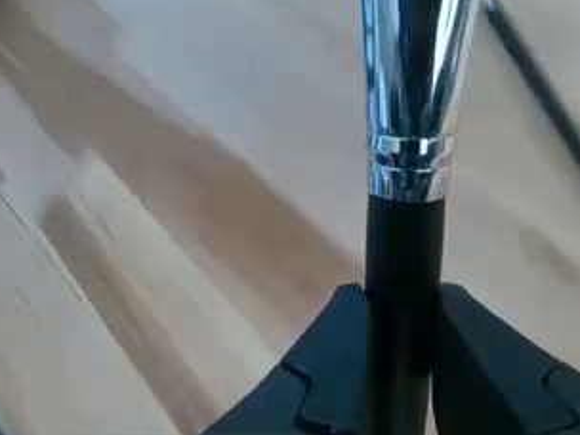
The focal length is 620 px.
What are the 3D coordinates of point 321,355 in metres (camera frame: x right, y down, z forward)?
(0.004, 0.017, 0.076)

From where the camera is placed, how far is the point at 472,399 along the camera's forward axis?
75 mm

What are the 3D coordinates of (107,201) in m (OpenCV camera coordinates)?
(-0.082, -0.007, 0.291)

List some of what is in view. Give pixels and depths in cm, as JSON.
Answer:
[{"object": "makeup brush", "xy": [411, 33], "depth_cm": 7.7}]

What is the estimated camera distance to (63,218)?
30.1 cm

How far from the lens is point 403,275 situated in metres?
0.090

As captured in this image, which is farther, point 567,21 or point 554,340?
point 567,21

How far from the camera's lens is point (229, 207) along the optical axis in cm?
25.5

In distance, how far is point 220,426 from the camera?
0.062 metres

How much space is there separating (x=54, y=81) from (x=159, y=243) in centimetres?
14.2

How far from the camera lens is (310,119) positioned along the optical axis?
0.830 feet

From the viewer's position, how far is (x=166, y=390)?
235 mm

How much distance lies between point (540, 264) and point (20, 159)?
0.269 metres

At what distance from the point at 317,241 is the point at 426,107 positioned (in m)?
0.150

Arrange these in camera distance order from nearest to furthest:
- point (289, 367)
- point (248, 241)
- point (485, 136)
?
1. point (289, 367)
2. point (485, 136)
3. point (248, 241)

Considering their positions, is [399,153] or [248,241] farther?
[248,241]

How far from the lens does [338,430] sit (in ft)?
0.196

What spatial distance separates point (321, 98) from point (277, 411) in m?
0.204
